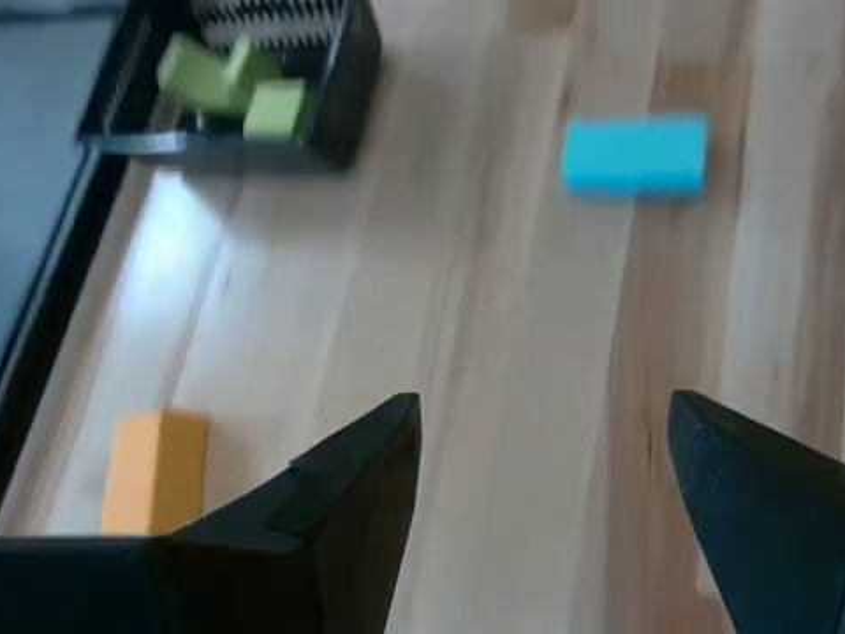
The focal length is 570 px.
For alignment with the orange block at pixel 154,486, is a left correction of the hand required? yes
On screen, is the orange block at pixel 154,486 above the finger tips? no
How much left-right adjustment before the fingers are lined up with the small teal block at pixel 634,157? right 1.8 in
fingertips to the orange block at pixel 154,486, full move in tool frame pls left 6.6 in; down 4.0 in; forward 4.6 in
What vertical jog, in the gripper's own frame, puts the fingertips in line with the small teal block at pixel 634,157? up 1.5 in
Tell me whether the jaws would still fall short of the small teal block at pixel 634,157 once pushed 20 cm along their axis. no
